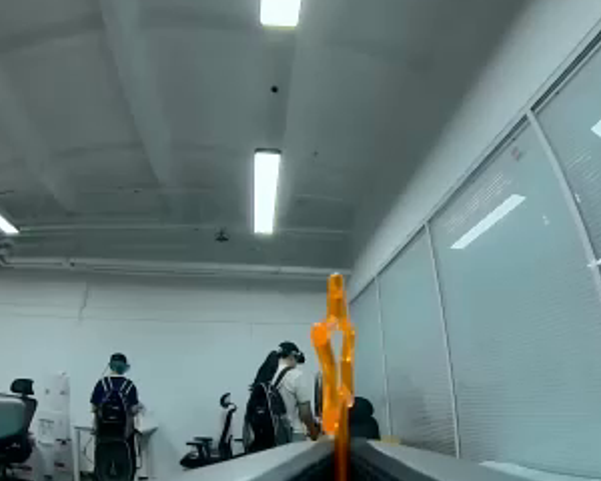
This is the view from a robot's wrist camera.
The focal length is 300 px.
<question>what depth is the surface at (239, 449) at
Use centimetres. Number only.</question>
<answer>338.2</answer>
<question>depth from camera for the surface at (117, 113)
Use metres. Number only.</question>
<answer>2.985</answer>
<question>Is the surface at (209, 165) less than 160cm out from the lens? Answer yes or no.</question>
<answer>No.</answer>
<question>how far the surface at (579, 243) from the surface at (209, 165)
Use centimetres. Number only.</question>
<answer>373.6</answer>
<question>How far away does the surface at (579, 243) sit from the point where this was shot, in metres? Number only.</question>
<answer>0.946</answer>
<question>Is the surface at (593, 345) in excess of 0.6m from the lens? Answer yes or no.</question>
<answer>Yes.</answer>
